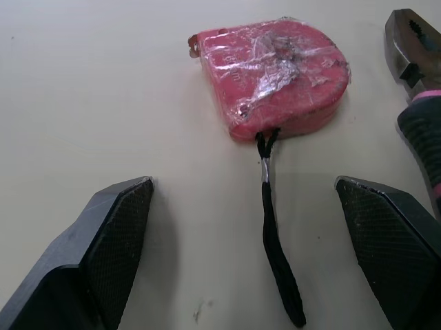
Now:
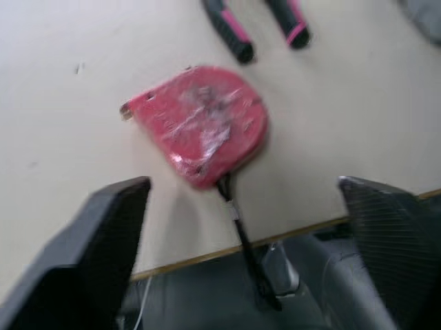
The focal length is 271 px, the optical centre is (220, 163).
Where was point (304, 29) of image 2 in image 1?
out of view
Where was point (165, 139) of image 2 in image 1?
moved
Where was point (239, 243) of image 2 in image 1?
moved
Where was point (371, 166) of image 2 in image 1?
out of view
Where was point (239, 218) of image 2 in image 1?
moved
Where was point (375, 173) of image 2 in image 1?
out of view
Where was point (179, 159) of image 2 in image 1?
moved
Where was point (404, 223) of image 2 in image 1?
on the gripper
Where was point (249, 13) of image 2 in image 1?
out of view
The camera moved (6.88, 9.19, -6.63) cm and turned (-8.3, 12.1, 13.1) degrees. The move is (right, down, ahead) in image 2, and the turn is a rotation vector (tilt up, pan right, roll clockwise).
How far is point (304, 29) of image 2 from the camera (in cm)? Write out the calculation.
In image 1: out of view, so can't triangulate
Depth ≈ 16.3 cm
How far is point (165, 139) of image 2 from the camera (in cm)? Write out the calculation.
In image 1: it moved, so can't triangulate
Depth ≈ 12.1 cm
